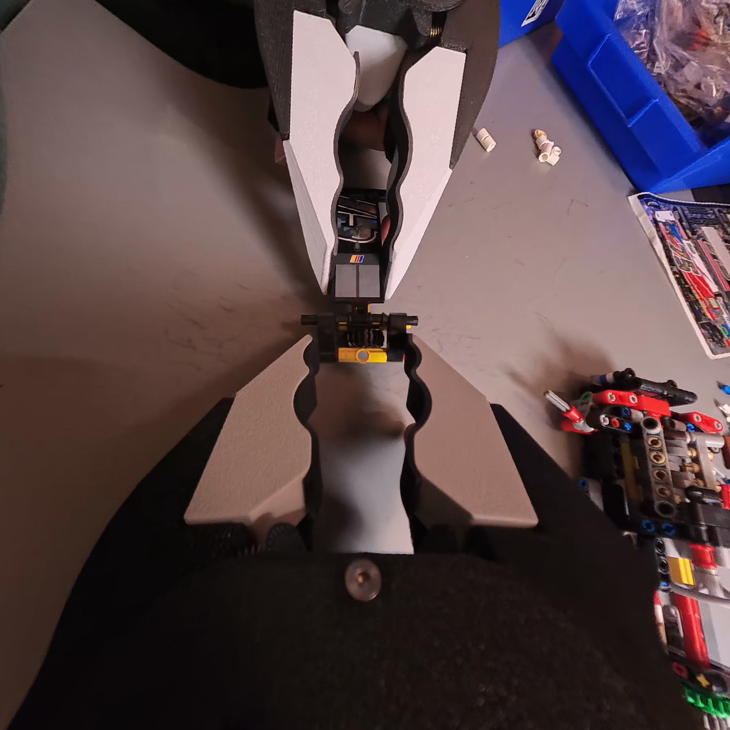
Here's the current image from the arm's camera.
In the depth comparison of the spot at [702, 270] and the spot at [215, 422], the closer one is the spot at [215, 422].
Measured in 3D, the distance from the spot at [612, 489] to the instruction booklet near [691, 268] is 251 mm.
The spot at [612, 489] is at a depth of 168 mm.
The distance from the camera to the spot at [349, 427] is 154 mm.
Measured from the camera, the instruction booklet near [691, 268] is 279 mm away.
